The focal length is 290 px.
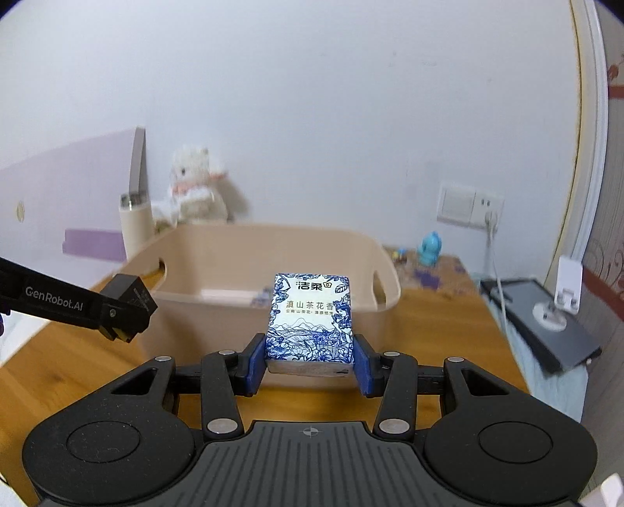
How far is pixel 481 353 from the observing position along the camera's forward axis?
35.8 centimetres

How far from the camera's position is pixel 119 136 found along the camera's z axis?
0.620 metres

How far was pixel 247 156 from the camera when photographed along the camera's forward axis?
0.656 meters

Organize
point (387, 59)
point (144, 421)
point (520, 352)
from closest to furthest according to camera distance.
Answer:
1. point (144, 421)
2. point (520, 352)
3. point (387, 59)

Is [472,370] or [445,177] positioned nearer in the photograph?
[472,370]

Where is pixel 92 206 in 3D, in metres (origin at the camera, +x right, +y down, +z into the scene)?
(-0.666, -0.202, 0.680)

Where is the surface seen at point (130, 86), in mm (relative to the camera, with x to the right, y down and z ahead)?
(-525, -541, 587)

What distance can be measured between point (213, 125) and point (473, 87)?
0.633 meters

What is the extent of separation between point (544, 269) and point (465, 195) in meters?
0.356

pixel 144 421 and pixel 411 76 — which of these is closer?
pixel 144 421

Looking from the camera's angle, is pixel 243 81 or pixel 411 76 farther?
pixel 243 81

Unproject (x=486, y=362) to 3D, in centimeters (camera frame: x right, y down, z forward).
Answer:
(24.4, 12.5, 34.3)

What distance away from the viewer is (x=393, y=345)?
14.88 inches

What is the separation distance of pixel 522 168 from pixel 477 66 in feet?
0.895

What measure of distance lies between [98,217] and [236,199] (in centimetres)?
44.6

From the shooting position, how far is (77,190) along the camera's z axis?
2.208 feet

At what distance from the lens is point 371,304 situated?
0.371 m

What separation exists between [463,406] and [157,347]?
0.975ft

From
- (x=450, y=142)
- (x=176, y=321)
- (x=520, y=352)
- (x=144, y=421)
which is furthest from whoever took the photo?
(x=450, y=142)

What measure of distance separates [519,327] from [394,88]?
0.583 m

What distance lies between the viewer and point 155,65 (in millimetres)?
555

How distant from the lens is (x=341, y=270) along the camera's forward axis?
1.421ft

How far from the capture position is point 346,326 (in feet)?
0.468
